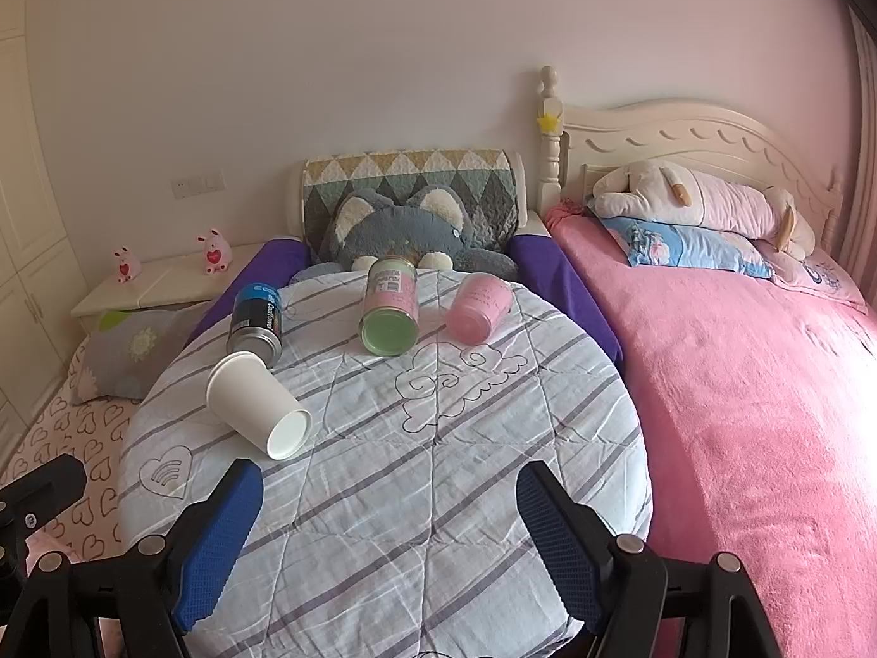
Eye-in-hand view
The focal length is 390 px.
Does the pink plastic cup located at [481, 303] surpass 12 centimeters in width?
No.

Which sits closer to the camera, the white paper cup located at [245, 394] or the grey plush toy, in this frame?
The nearer one is the white paper cup.

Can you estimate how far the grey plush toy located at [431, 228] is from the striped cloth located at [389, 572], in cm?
Somewhere around 91.3 centimeters.

